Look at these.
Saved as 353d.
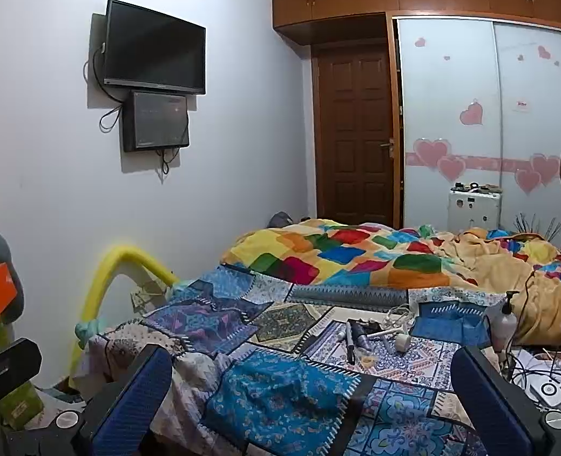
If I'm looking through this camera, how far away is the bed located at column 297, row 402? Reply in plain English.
Somewhere near 55.1 cm.
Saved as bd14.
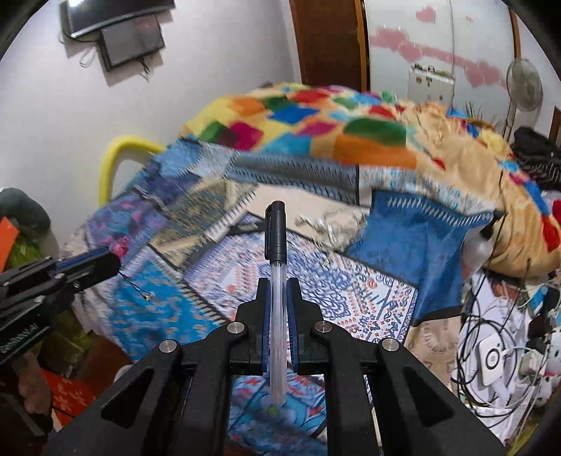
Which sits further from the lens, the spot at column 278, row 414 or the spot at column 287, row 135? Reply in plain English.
the spot at column 287, row 135
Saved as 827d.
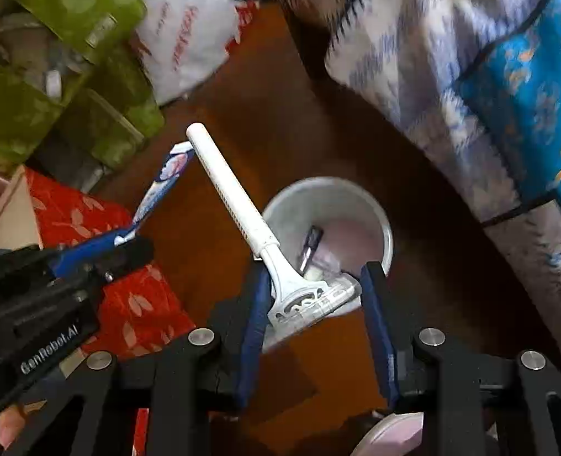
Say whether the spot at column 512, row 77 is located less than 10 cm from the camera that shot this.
No
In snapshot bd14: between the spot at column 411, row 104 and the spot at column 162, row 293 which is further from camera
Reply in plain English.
Farther: the spot at column 411, row 104
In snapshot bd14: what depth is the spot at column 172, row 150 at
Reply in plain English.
That's 70.0 cm.
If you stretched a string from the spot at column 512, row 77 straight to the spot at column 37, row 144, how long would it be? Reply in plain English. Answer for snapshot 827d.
I'd say 72.0 cm.
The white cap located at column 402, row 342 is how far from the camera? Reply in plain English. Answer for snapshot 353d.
About 62.2 cm.
